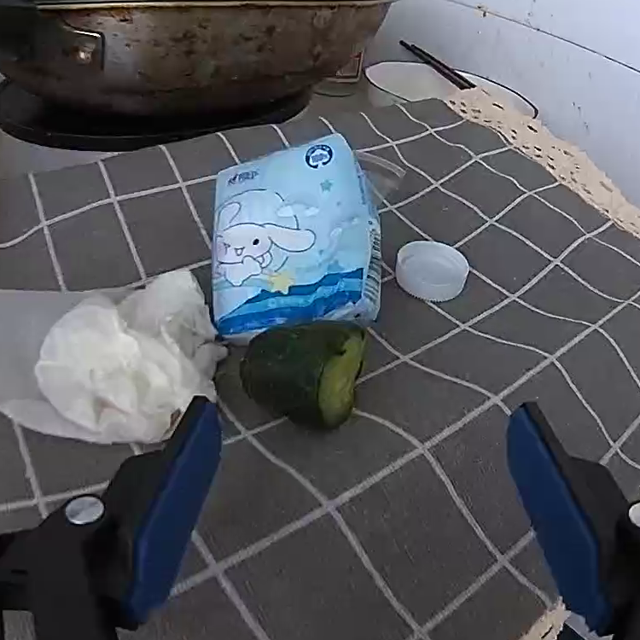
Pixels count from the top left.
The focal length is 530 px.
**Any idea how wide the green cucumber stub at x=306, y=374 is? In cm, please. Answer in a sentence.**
The real-world width of the green cucumber stub at x=306, y=374 is close to 3.4 centimetres.

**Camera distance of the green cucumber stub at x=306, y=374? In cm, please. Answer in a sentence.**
Measured from the camera, the green cucumber stub at x=306, y=374 is 14.0 centimetres away.

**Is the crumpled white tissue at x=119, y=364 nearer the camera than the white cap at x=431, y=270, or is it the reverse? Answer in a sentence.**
Of the crumpled white tissue at x=119, y=364 and the white cap at x=431, y=270, the shallower in depth is the crumpled white tissue.

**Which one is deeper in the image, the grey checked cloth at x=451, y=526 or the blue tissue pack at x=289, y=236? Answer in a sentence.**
Of the blue tissue pack at x=289, y=236 and the grey checked cloth at x=451, y=526, the one farther from the camera is the blue tissue pack.

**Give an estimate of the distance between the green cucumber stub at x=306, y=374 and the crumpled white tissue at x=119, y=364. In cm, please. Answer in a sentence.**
The 3D distance between the green cucumber stub at x=306, y=374 and the crumpled white tissue at x=119, y=364 comes to 5.6 centimetres.

